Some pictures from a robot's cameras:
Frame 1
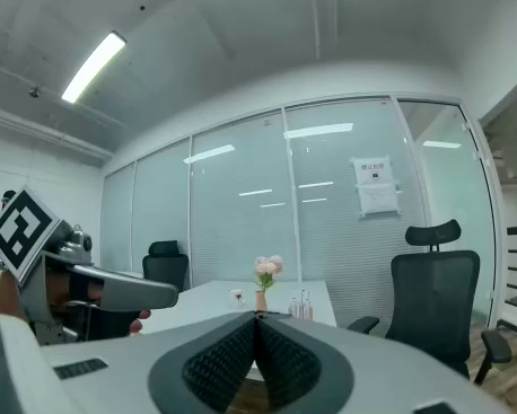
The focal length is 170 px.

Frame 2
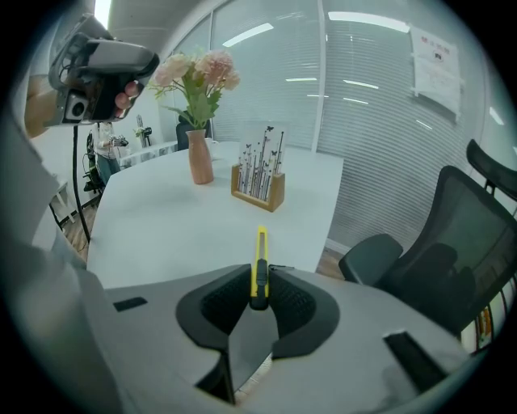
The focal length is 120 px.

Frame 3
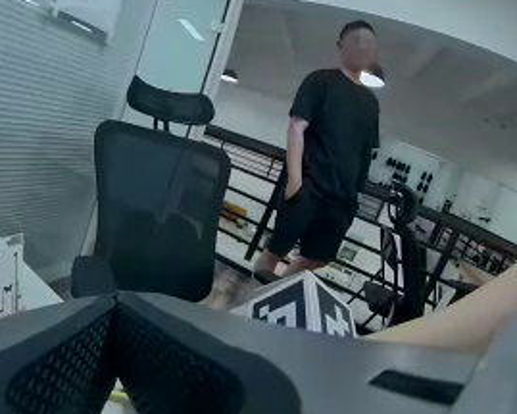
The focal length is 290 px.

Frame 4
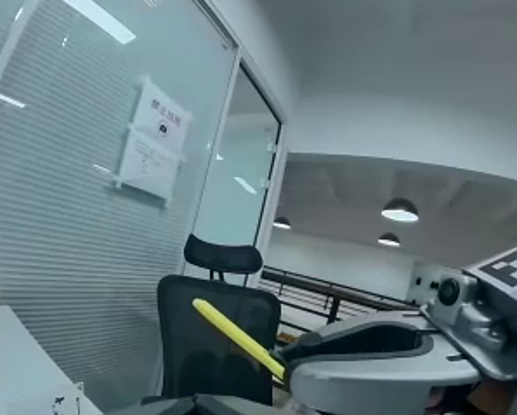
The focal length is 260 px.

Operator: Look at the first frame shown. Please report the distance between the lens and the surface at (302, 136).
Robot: Approx. 1.54m
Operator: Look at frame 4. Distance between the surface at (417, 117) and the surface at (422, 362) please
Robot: Approx. 2.62m
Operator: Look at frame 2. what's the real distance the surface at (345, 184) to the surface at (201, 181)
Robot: Approx. 0.84m
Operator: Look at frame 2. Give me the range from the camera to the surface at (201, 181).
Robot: Approx. 0.30m
